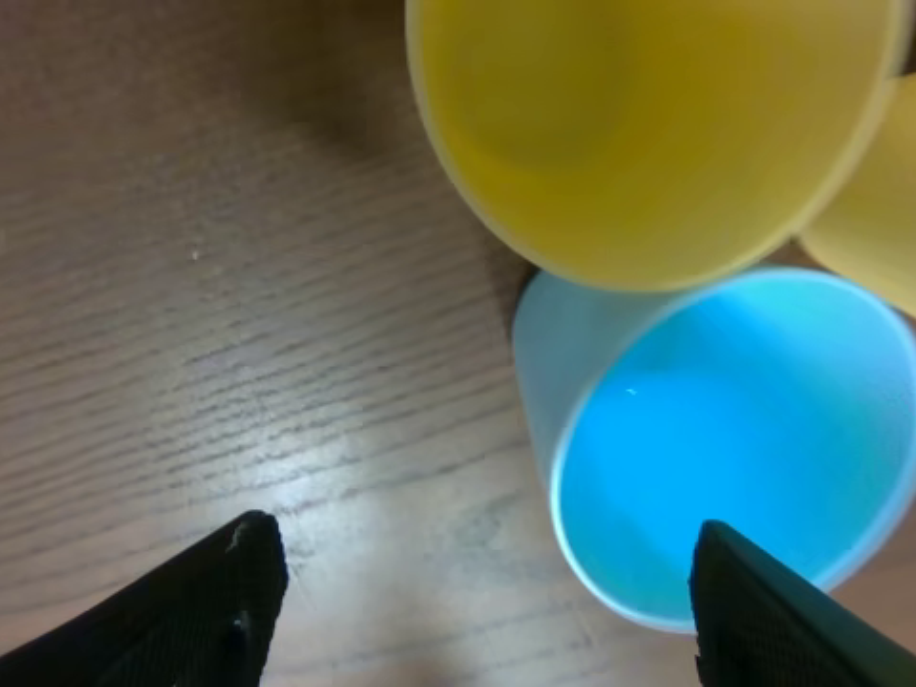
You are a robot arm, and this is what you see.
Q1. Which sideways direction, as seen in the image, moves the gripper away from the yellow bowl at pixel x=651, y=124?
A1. Left

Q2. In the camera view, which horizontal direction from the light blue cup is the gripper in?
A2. Left

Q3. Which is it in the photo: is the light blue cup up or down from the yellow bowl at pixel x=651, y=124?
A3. Down

